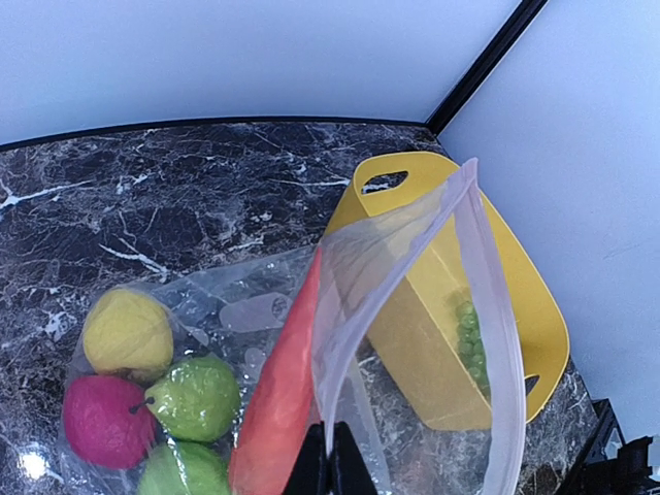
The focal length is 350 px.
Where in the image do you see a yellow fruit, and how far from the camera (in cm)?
(126,332), 23.5 cm

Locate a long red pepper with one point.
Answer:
[279,392]

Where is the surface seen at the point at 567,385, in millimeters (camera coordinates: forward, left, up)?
(484, -432, -238)

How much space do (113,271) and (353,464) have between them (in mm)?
319

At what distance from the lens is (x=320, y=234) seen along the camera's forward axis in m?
0.436

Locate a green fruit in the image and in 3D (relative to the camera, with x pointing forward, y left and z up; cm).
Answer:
(197,397), at (22.7, 8.8, -10.6)

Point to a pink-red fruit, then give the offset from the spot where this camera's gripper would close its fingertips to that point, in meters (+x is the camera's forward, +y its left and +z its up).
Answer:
[101, 421], offset (0.095, 0.150, -0.062)

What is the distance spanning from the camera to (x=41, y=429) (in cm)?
20.5

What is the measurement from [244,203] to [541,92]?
0.596 metres

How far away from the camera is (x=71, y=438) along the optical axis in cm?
17.9

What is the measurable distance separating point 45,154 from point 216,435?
377 millimetres

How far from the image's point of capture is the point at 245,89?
48.0cm

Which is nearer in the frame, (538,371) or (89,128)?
(538,371)

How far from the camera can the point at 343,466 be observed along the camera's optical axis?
0.068 meters

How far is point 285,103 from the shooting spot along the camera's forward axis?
0.540 metres

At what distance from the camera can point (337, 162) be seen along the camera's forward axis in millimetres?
525

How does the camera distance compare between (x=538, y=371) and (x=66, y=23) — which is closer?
(x=66, y=23)

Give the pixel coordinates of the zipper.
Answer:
(494, 309)

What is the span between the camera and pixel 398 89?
0.624 meters

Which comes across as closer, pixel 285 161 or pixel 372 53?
pixel 285 161

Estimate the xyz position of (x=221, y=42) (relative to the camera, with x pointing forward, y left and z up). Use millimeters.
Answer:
(392, 129, 266)

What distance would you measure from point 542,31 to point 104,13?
734 mm
